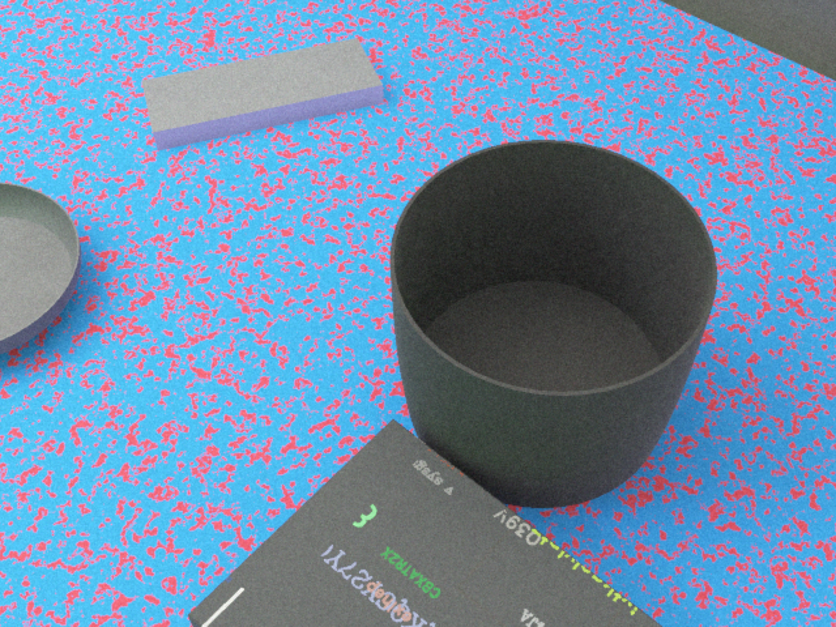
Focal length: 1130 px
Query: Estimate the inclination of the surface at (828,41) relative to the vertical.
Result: 0 deg
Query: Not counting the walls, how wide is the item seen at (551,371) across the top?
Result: 14.5cm
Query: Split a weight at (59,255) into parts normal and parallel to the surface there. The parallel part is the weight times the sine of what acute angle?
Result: 0 deg
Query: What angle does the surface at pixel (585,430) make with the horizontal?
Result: 89 deg
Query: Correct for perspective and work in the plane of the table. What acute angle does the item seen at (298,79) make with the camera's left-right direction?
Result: 17 deg
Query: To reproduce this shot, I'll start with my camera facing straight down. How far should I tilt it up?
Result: 36 deg
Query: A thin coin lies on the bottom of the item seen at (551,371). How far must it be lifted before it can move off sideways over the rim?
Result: 10.6cm
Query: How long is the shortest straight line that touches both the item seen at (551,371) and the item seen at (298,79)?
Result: 16.6cm
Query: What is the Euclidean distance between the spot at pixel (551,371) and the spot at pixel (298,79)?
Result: 27.3cm
